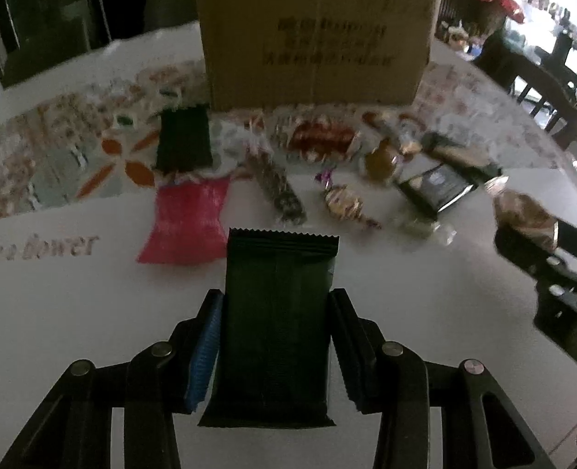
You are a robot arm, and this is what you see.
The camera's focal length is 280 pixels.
Question: If I'm looking through this camera, how far away is the dark green packet at x=277, y=326?
(A) 0.05 metres
(B) 0.10 metres
(C) 0.04 metres
(D) 0.07 metres
Answer: B

Question: If I'm looking through this camera, how far away is the point at x=251, y=444?
(A) 0.05 metres
(B) 0.11 metres
Answer: B

Question: If I'm looking through this camera, how far away is the point at x=180, y=74?
(A) 0.33 metres
(B) 0.14 metres
(C) 0.21 metres
(D) 0.09 metres
Answer: A

Question: If I'm looking through this camera, how far away is the point at x=452, y=270?
(A) 1.27 metres
(B) 0.17 metres
(C) 0.33 metres
(D) 0.65 metres
Answer: B

Question: If I'm looking through this camera, how far away is the point at x=132, y=51?
(A) 0.64 metres
(B) 0.43 metres
Answer: B

Question: If I'm looking through this camera, how far away is the point at x=255, y=188?
(A) 0.20 metres
(B) 0.30 metres
(C) 0.45 metres
Answer: A

Question: between the point at x=209, y=192 and the point at x=323, y=160 which is further from camera
(A) the point at x=323, y=160
(B) the point at x=209, y=192
Answer: A

Question: How far is the point at x=323, y=160 located from the dark green packet at x=277, y=326?
(A) 0.11 metres
(B) 0.16 metres
(C) 0.22 metres
(D) 0.08 metres
Answer: B

